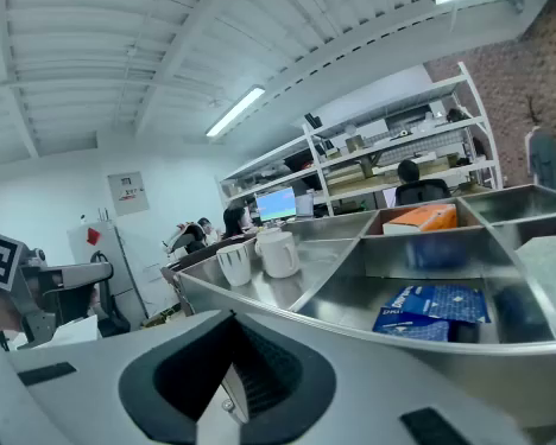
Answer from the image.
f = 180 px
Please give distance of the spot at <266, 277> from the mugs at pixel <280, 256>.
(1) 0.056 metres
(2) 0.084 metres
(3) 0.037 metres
(2) 0.084 metres
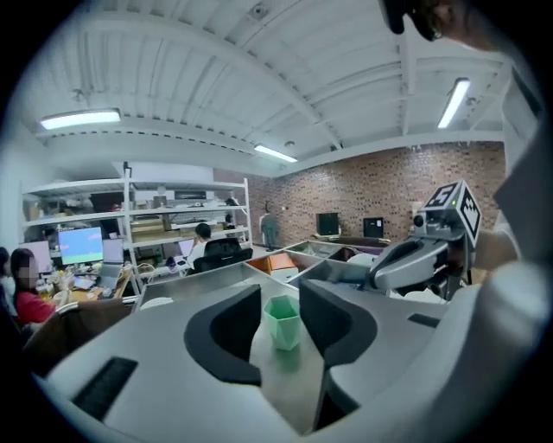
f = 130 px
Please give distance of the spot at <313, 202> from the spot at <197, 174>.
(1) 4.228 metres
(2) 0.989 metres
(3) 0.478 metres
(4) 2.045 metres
(1) 4.228 metres
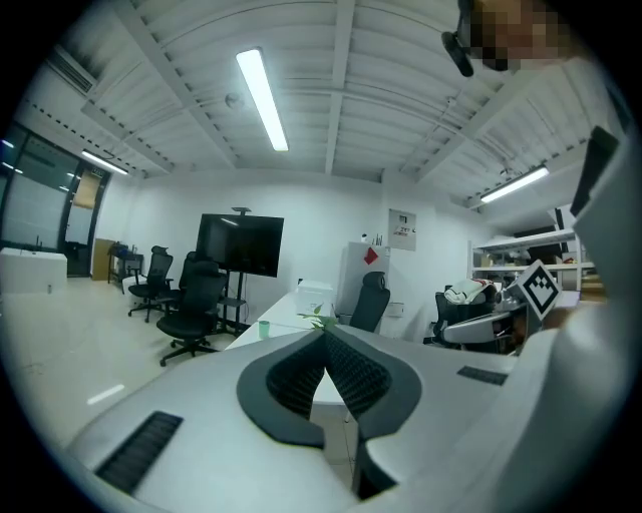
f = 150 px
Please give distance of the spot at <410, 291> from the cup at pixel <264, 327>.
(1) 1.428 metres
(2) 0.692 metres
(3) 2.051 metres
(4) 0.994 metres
(3) 2.051 metres
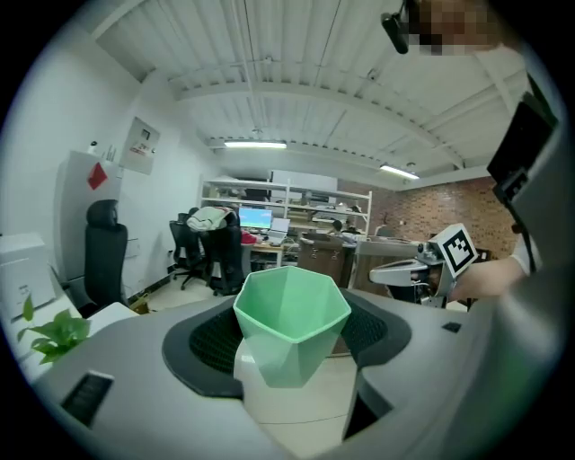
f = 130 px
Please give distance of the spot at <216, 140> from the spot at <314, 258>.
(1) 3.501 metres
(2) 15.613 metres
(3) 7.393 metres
(1) 3.501 metres
